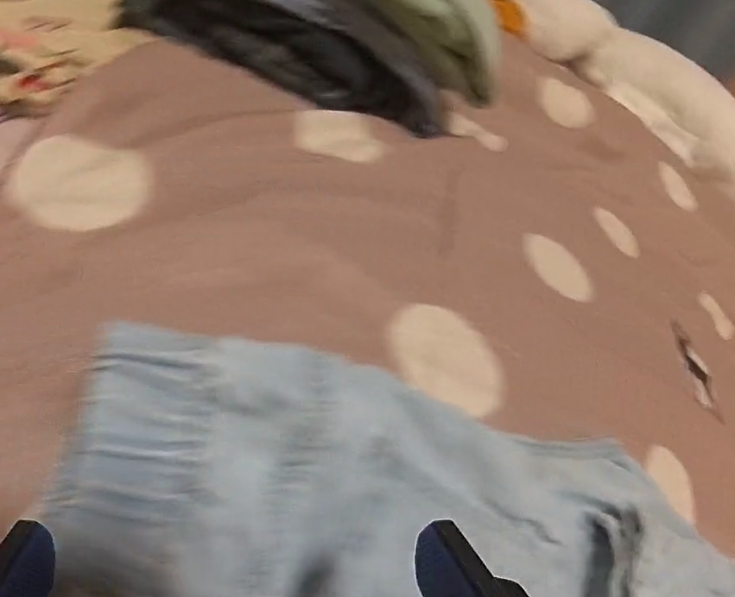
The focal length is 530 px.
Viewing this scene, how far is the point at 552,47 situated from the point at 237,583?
86.6 cm

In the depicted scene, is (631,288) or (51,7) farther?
(631,288)

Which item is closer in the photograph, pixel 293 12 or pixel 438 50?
pixel 293 12

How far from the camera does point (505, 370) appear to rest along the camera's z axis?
0.29m

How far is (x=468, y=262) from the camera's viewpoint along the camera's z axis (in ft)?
1.11

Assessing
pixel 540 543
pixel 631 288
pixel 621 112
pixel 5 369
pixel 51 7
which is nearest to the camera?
pixel 5 369

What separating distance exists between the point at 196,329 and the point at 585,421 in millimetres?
228

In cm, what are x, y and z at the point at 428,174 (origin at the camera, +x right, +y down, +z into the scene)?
(4.8, -9.2, 39.1)

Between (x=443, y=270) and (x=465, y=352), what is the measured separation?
0.06m

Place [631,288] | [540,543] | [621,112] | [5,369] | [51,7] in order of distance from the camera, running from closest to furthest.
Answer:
[5,369] < [540,543] < [51,7] < [631,288] < [621,112]

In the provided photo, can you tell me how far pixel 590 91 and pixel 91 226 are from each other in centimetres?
63.0

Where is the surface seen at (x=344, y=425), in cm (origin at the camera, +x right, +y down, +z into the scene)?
(-0.7, 4.2, 17.3)

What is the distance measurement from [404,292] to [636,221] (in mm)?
446

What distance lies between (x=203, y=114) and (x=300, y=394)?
219 mm

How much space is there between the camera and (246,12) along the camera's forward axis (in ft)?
1.15

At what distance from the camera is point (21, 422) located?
0.14 m

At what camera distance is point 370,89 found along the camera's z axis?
0.41 meters

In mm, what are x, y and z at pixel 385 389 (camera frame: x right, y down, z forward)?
(7, 33, 196)

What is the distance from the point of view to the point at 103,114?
257mm

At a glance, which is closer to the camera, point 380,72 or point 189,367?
point 189,367

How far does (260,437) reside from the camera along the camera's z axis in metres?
0.15

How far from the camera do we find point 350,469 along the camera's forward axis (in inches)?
6.67

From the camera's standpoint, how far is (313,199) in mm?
302
